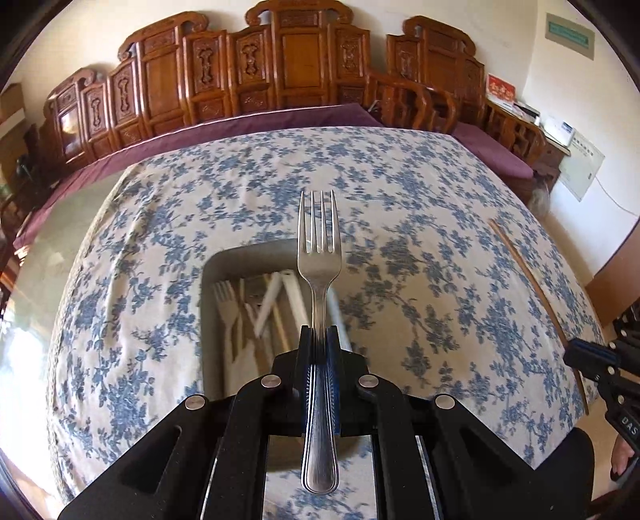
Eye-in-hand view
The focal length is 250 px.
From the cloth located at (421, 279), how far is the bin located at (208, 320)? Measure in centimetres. around 24.8 centimetres
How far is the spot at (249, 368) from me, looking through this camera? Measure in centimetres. around 21.5 centimetres
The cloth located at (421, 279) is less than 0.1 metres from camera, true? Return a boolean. false
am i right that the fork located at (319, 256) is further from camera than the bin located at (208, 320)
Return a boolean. false
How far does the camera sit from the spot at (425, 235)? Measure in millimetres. around 339 millimetres
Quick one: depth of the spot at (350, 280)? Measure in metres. around 0.289 metres
